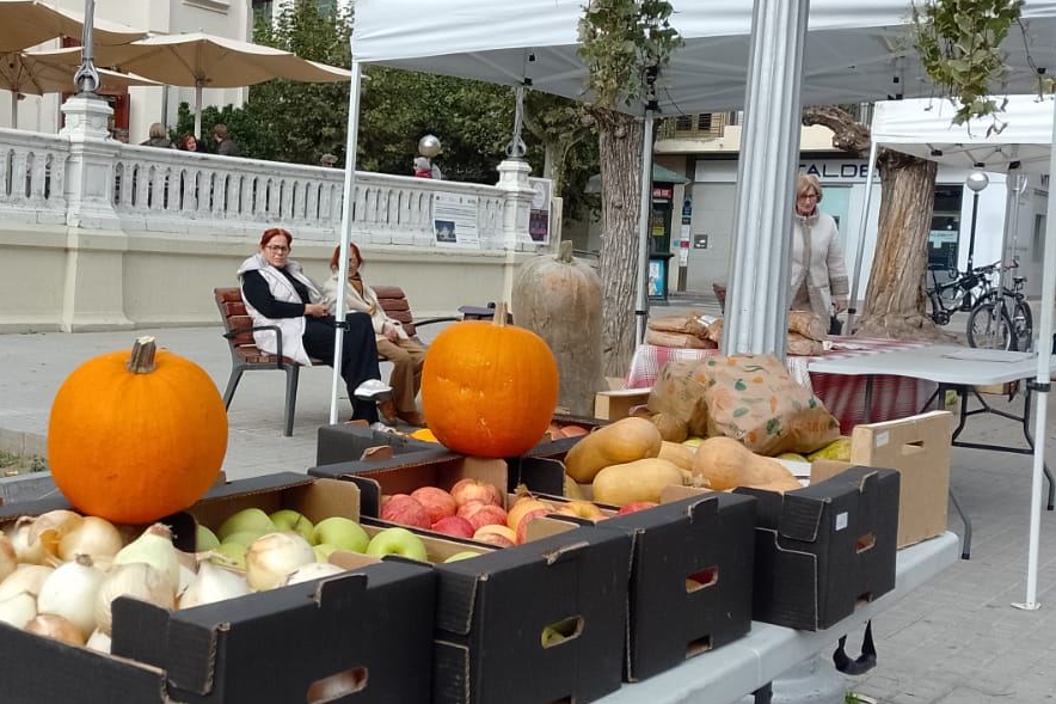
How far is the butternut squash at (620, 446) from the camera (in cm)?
304.1
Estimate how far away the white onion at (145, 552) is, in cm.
198.6
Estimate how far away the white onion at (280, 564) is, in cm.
200.8
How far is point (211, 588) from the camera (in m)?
1.875
